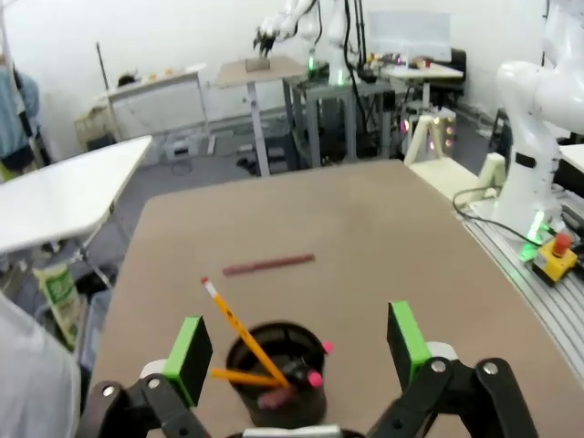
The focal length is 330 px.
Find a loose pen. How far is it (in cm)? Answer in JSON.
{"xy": [269, 265], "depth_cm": 49.7}
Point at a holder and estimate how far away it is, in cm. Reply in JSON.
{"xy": [275, 374], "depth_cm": 26.7}
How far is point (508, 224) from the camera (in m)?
0.676
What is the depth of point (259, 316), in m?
0.423
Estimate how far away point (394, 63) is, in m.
2.296
